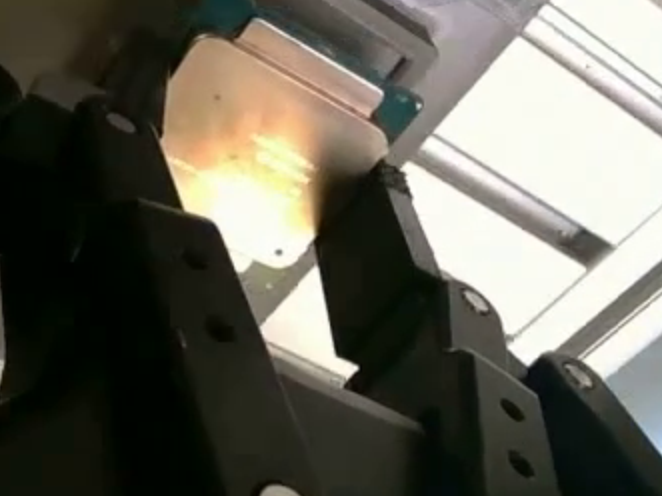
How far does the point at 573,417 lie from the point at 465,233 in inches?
4.28

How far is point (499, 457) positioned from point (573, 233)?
14.7 cm

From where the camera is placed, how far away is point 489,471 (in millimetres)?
85

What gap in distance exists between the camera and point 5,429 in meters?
0.07

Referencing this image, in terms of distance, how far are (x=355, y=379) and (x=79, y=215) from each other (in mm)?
54

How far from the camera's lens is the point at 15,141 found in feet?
0.33

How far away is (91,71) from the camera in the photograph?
0.17m

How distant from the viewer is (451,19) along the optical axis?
0.17m

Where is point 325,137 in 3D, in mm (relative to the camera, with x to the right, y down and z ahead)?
(-1, -20, 142)

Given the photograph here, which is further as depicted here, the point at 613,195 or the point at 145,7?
the point at 613,195

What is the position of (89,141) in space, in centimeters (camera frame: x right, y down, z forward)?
(-3.2, -1.4, 10.0)

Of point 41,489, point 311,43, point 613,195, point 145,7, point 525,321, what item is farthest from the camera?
point 525,321

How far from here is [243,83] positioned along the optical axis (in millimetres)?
133

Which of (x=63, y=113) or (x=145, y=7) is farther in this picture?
(x=145, y=7)

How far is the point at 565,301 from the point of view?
0.24 meters

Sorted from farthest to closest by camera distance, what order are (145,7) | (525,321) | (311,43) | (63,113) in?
(525,321) > (145,7) > (311,43) > (63,113)

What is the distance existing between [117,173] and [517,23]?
109 millimetres

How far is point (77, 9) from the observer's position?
0.517 feet

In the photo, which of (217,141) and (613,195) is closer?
(217,141)

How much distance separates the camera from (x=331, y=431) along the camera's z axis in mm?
86

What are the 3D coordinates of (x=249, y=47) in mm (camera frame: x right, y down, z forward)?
(-14, -34, 131)

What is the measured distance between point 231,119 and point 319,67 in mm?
18

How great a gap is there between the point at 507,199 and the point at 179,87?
109mm
